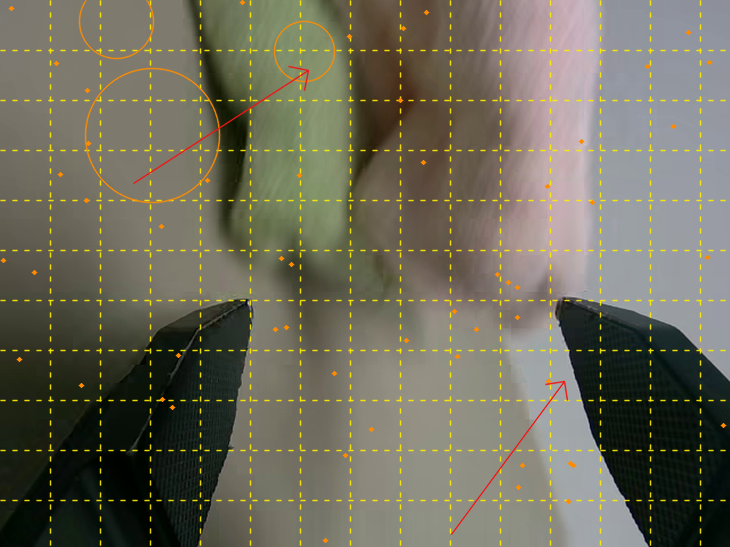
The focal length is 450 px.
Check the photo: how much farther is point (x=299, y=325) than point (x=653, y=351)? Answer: 6.7 cm
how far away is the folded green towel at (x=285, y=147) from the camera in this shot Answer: 11.0 cm
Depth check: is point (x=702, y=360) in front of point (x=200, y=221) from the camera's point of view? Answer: yes
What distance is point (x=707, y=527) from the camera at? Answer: 6.2 cm
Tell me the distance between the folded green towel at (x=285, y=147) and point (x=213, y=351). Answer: 5.5 cm
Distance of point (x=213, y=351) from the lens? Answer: 7.9 cm
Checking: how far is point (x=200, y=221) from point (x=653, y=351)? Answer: 9.5 cm
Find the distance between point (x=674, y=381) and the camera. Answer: 6.5 cm
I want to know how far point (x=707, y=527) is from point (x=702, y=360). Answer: 2.3 cm
